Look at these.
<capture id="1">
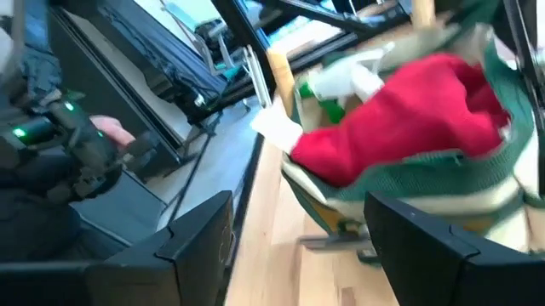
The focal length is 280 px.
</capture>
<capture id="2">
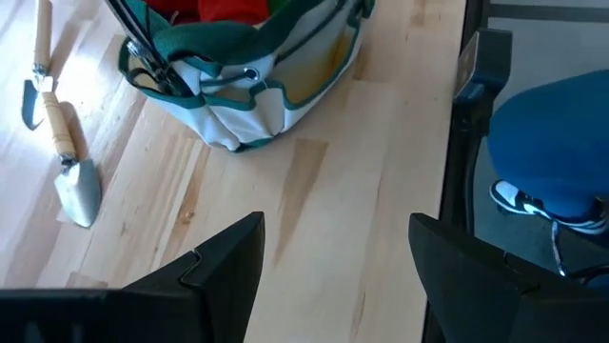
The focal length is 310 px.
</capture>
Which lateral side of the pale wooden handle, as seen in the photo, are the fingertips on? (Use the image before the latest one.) left
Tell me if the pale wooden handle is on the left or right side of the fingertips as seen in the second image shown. left
